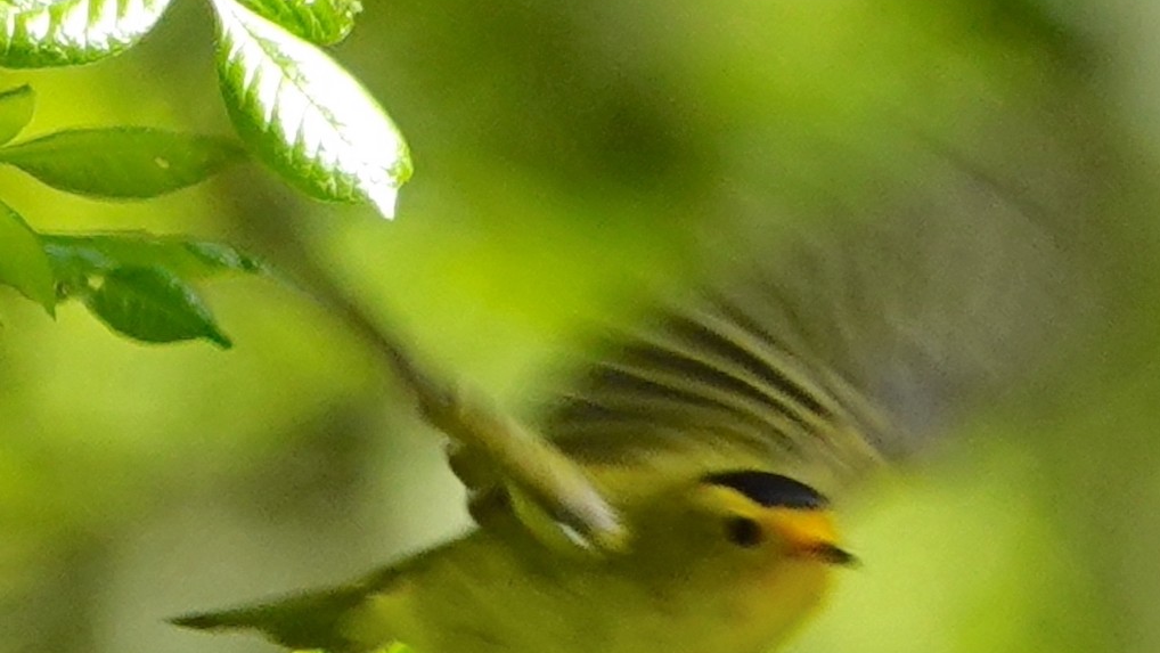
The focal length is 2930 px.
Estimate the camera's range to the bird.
Around 0.412 meters.

